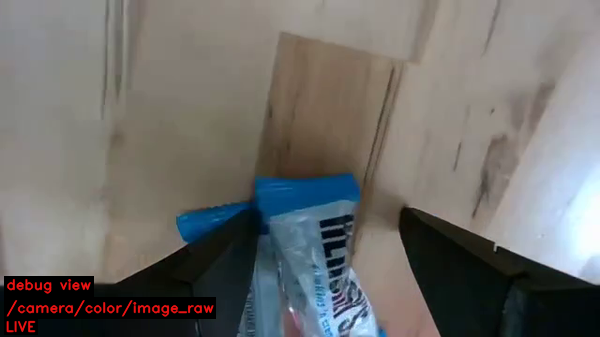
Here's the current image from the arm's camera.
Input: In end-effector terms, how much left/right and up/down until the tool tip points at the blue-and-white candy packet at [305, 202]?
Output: left 0.4 inches, up 0.6 inches
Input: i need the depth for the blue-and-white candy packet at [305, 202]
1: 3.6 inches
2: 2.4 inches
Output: 1
